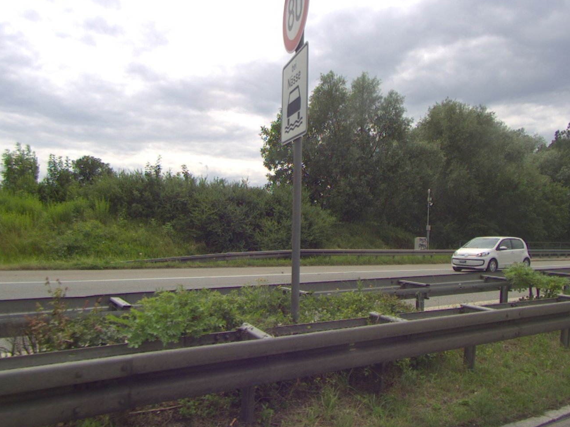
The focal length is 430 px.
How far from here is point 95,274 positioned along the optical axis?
40.4ft

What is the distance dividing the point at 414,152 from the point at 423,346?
108ft

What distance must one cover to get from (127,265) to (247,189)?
11.7m

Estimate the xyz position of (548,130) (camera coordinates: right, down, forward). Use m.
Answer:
(40.84, -12.36, 72.05)

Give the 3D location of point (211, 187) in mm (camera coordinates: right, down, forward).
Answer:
(-4168, -1397, 24394)

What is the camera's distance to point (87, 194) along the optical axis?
22953mm

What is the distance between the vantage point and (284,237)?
2469 cm

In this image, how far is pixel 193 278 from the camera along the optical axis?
11979 mm

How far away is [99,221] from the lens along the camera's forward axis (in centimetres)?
2077

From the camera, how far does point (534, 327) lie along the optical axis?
4641mm

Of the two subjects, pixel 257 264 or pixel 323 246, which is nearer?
pixel 257 264

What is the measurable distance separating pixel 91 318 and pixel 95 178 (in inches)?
887

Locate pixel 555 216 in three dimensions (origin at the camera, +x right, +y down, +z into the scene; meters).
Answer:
(24.89, 0.30, 42.43)

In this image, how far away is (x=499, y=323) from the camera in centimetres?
441

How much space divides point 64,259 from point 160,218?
8564 millimetres

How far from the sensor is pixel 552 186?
4434 cm

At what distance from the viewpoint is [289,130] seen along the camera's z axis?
13.2 ft

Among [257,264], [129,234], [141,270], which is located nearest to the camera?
[141,270]

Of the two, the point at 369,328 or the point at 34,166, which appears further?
the point at 34,166

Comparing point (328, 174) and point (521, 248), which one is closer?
point (521, 248)

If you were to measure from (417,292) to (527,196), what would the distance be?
3792 cm

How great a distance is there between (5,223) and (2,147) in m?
6.97

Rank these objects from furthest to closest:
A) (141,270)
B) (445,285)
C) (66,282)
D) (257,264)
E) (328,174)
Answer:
(328,174) → (257,264) → (141,270) → (66,282) → (445,285)
